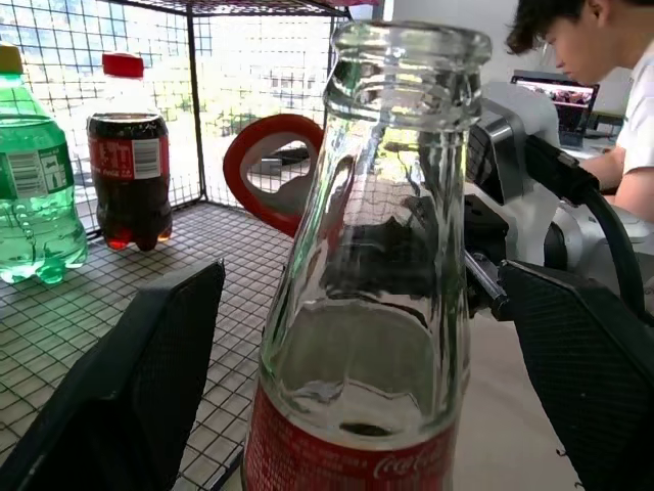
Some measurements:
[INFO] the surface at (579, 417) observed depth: 68 mm
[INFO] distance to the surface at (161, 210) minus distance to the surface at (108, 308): 80 mm
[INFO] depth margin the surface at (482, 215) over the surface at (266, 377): 114 mm
